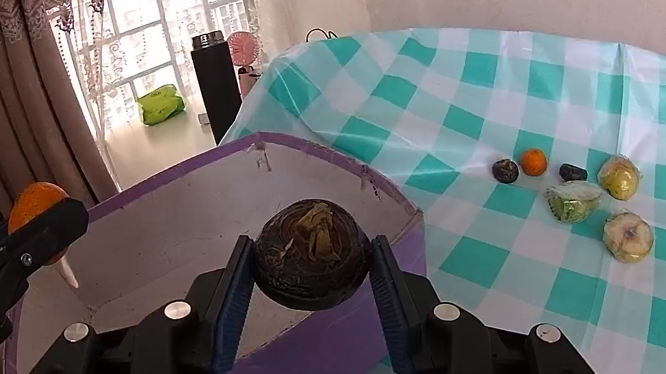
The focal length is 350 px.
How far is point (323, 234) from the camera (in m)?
0.11
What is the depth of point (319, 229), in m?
0.11
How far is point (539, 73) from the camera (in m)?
0.43
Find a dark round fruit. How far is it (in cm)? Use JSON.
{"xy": [311, 253], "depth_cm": 10.8}
